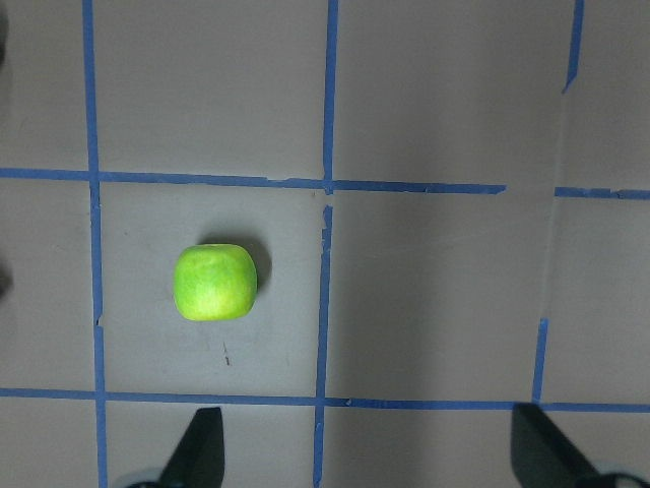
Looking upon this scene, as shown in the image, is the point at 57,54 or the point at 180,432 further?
the point at 180,432

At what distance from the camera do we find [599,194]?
19.33 inches

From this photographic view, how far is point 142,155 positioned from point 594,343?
0.521m

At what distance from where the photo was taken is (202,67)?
465mm

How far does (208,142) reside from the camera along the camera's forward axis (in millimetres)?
477

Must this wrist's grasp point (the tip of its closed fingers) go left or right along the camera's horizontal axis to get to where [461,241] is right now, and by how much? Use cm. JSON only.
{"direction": "right", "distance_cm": 12.8}

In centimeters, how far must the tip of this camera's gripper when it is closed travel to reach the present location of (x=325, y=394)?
37.5

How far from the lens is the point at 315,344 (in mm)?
510

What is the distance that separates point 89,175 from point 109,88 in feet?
0.290

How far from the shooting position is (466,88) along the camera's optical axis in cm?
47.3

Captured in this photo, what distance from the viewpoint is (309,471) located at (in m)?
0.533

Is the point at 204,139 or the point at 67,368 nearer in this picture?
the point at 204,139

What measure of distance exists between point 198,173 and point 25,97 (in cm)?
18.4

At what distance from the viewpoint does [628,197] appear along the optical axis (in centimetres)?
49.2

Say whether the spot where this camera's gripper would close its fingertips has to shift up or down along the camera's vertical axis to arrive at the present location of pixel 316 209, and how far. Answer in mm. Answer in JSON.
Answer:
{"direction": "up", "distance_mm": 95}

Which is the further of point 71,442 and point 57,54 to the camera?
point 71,442

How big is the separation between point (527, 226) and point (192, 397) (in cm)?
40.5

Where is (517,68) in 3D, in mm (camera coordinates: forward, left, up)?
(470, -190, 177)

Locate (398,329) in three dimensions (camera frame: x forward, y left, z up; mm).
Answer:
(509, -77, -91)

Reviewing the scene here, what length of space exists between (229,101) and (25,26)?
0.682ft

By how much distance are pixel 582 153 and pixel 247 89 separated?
1.141 ft

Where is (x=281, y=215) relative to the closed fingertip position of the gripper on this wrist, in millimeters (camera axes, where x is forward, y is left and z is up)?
(329, 60, 90)

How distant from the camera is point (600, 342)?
0.515 meters

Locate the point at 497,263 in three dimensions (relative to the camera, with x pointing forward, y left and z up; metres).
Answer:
(0.500, -0.180, -0.019)

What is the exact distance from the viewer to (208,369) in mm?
513
